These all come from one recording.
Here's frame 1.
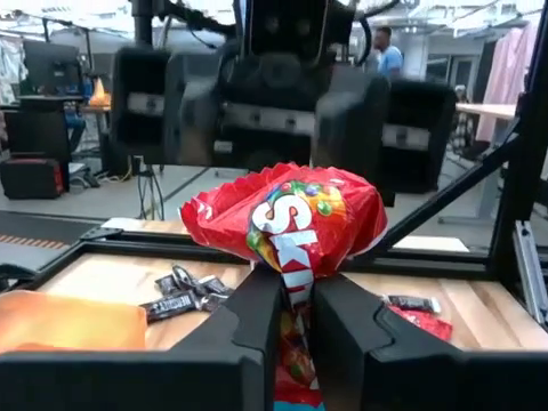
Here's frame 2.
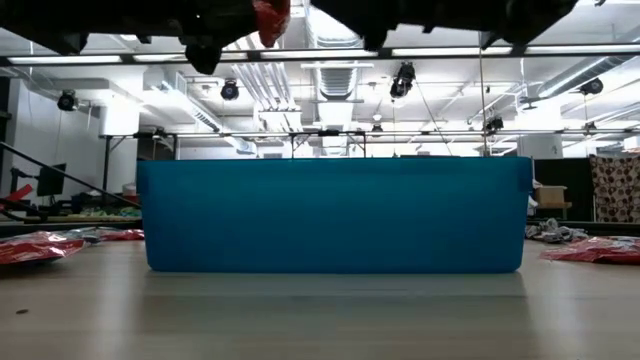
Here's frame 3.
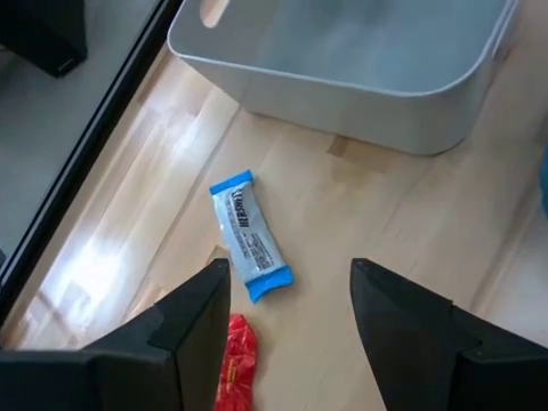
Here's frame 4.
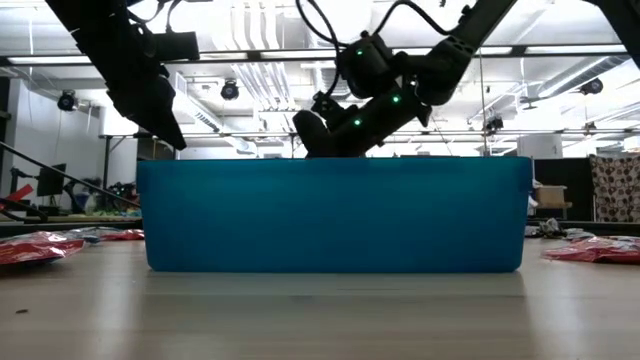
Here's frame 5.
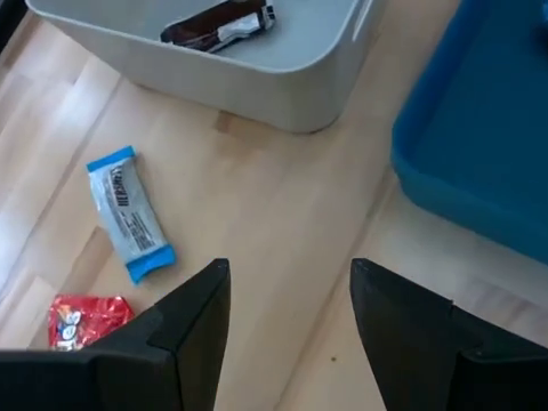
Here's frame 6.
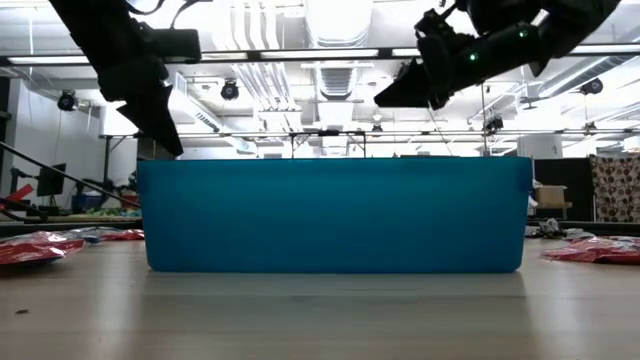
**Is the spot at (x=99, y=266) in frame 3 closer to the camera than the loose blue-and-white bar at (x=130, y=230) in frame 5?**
No

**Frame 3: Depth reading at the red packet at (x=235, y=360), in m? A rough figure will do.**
0.23 meters

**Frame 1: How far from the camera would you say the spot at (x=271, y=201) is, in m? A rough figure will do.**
0.10 meters

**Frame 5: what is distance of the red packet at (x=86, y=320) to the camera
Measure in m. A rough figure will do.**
0.23 meters

